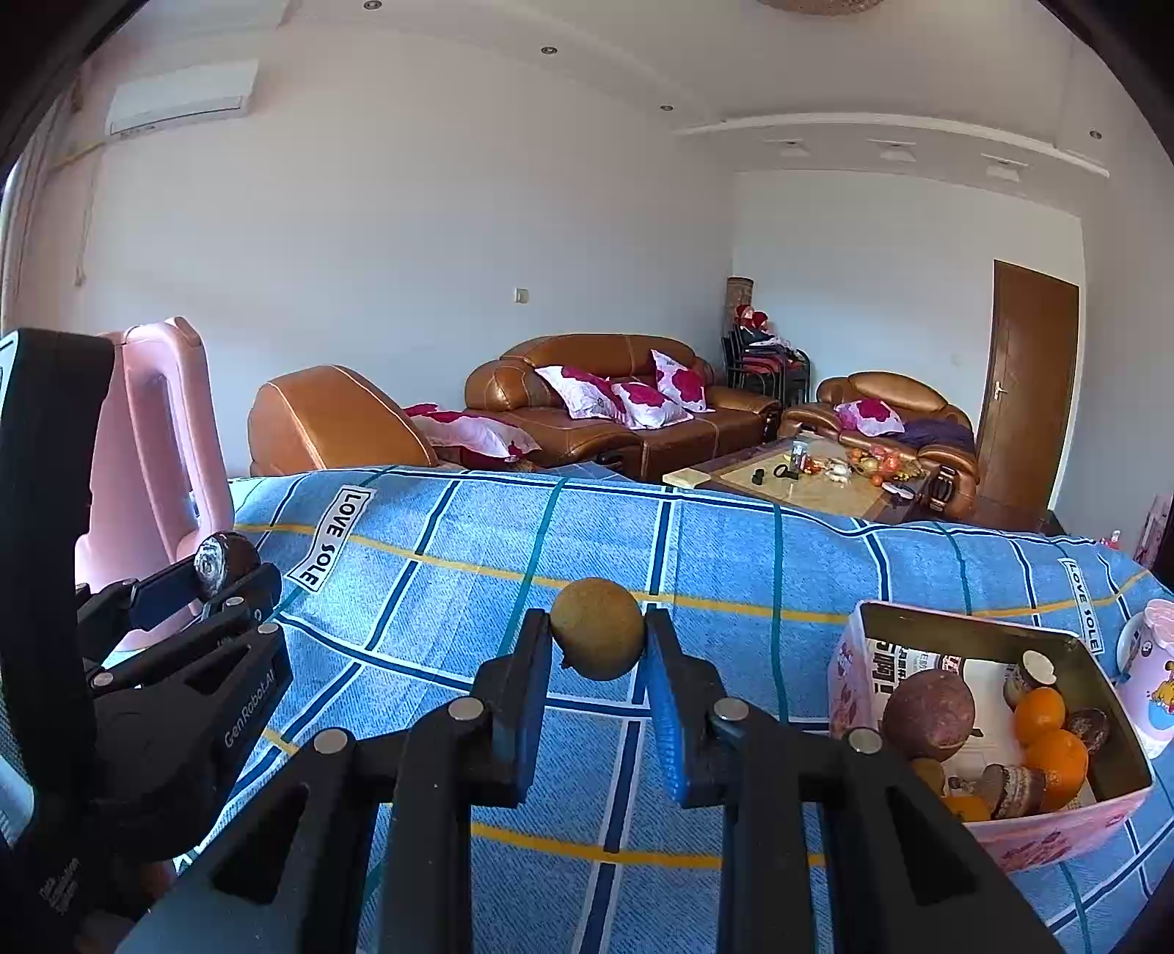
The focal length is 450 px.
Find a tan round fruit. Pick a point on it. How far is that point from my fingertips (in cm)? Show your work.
Where the fingertips would meet: at (595, 629), depth ~ 12.9 cm
Tan round fruit: at (596, 624), depth ~ 10.7 cm
Forward = object depth - fingertip depth = 10.7 - 12.9 = -2.2 cm
Right of the fingertips ~ 0.0 cm
Down from the fingertips ~ -0.8 cm
Straight-line distance = sqrt(forward**2 + right**2 + down**2) = sqrt((-2.2)**2 + 0.0**2 + (-0.8)**2) = 2.3 cm
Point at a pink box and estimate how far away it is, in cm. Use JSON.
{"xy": [882, 621], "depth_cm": 22.1}
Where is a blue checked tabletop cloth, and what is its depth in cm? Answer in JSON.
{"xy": [446, 558], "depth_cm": 28.9}
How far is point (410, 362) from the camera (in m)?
2.166
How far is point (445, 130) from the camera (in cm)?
175.0
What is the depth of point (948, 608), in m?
0.237
